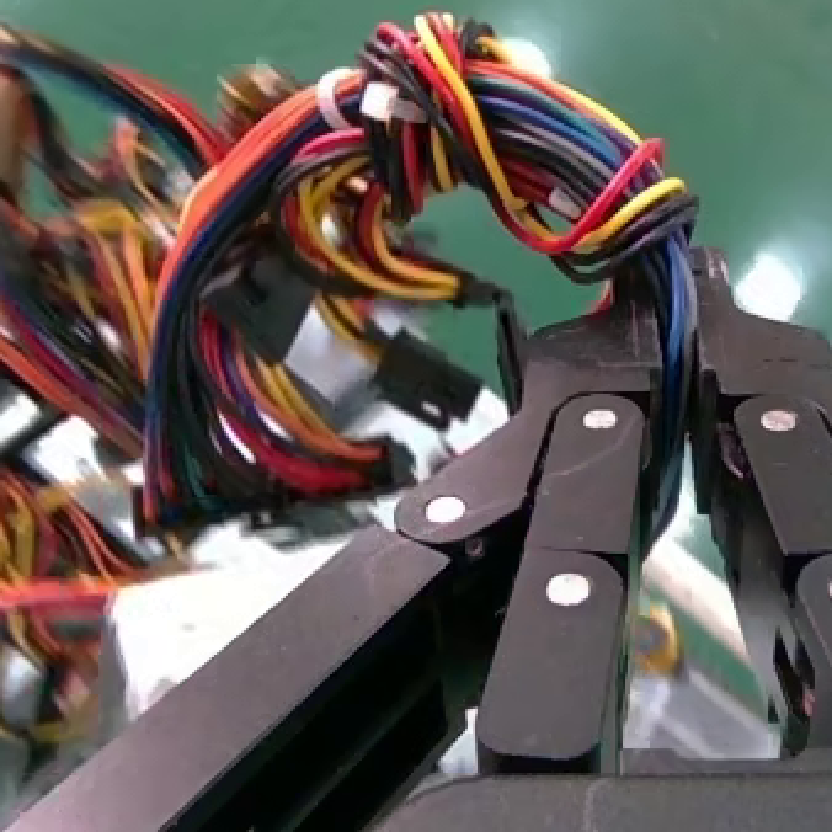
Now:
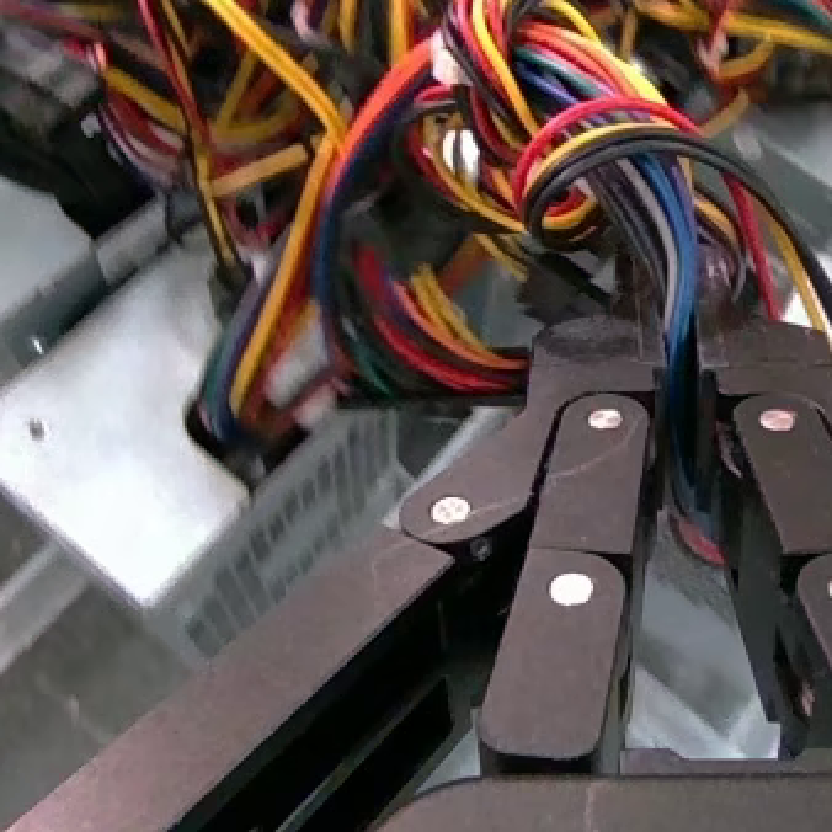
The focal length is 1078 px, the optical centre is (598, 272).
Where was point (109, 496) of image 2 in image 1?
out of view
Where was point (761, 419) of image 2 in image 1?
on the gripper
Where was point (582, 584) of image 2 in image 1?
on the gripper
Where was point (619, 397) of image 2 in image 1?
on the gripper
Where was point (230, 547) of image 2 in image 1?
out of view
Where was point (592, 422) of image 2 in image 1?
on the gripper
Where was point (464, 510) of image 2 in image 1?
on the gripper
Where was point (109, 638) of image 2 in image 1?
out of view
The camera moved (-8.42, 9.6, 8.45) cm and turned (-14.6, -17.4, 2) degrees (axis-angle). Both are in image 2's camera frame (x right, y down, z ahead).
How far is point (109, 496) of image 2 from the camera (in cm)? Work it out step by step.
Same point in image 1: out of view, so can't triangulate
Estimated depth ≈ 24.0 cm
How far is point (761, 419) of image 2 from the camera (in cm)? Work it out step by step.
Same point in image 1: it moves with the camera, so can't triangulate
Estimated depth ≈ 11.8 cm
